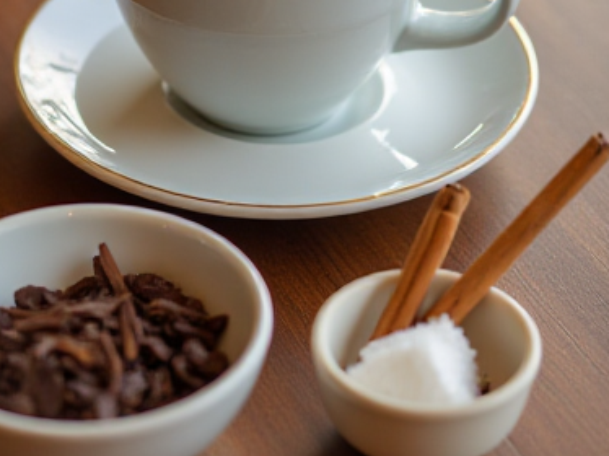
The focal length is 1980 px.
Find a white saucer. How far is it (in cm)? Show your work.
Position in the image: (269, 171)
Endpoints: (20, 98), (523, 122)
Apparent size = sqrt((523 - 20)^2 + (122 - 98)^2) = 504 px
Actual size: about 15.0 cm
Distance = focal length * actual size / apparent size = 1980 * 15.0 / 504 = 58.9 cm
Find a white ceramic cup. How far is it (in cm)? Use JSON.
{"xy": [295, 10], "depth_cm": 55.0}
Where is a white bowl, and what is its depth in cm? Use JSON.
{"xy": [61, 266], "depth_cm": 52.7}
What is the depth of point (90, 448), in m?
0.462
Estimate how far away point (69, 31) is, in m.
0.633
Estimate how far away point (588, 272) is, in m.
0.554
